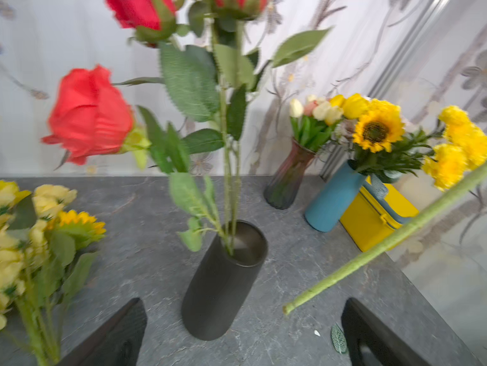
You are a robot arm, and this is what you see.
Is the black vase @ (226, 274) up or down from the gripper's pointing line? down
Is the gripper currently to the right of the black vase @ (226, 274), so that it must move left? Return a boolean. true
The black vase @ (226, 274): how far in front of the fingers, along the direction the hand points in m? 0.125 m
